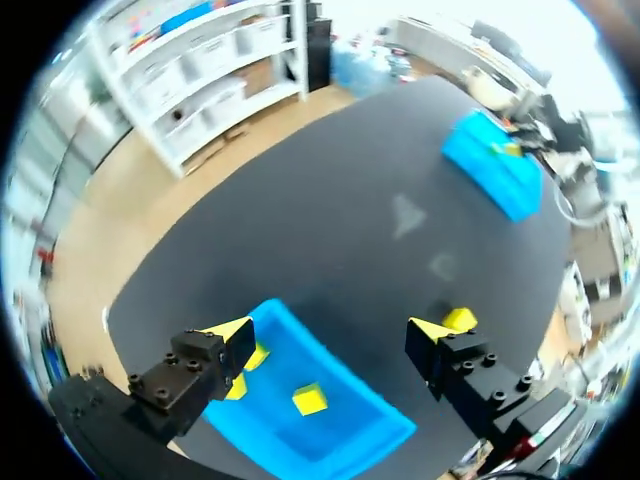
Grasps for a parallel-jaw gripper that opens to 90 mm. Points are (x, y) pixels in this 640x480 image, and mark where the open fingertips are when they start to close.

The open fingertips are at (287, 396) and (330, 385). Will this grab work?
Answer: Yes

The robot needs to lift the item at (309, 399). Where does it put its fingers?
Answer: [[291, 402], [329, 387]]

